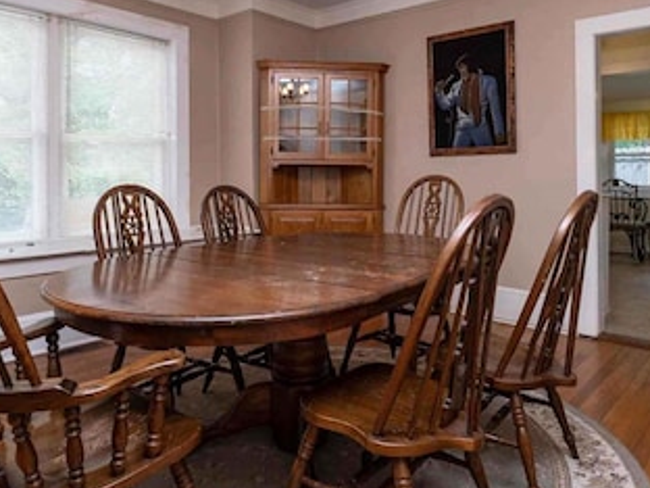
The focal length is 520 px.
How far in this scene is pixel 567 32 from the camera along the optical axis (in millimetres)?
3256

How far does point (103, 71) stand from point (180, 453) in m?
3.12

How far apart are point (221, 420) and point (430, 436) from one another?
3.60 ft

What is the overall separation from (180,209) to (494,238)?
3245 millimetres

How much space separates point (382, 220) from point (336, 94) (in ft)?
3.53

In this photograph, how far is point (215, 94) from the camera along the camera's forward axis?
4.26 m

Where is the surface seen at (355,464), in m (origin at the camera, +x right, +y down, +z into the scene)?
(0.11, 0.76, 1.97)

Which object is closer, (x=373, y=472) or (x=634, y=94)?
(x=373, y=472)

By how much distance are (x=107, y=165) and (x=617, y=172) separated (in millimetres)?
7335

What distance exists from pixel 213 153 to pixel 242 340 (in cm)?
323

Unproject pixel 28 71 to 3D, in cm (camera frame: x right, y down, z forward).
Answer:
(-190, -112, 325)

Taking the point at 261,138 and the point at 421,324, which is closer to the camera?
the point at 421,324

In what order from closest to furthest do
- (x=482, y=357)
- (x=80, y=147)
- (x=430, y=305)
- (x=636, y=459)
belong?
(x=430, y=305), (x=482, y=357), (x=636, y=459), (x=80, y=147)

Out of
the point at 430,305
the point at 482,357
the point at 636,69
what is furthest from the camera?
the point at 636,69

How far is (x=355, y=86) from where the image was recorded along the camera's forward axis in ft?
13.2

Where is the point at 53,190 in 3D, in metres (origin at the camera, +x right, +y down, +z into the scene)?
(-1.78, -0.38, 3.44)

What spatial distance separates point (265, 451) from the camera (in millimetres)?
2110

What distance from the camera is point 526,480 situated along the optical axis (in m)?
1.85

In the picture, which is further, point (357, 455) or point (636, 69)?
point (636, 69)

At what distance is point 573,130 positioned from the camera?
3.31 meters

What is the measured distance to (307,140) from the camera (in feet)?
13.3

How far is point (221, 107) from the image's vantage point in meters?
4.29

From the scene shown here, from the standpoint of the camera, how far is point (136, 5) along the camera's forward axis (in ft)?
12.1
